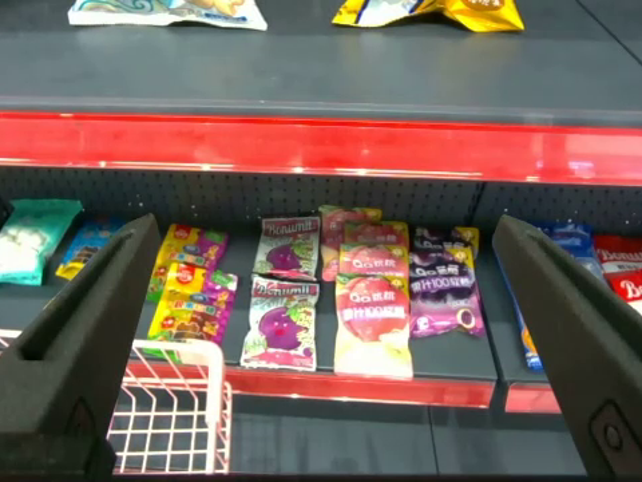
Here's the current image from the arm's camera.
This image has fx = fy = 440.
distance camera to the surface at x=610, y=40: 42.2 centimeters
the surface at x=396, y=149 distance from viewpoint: 31.2 centimeters
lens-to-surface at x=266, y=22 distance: 43.5 centimeters
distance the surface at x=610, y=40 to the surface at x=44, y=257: 84.1 centimeters
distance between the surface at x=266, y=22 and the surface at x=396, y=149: 22.4 centimeters
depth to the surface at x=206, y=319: 65.6 centimeters
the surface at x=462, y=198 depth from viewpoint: 78.3 centimeters
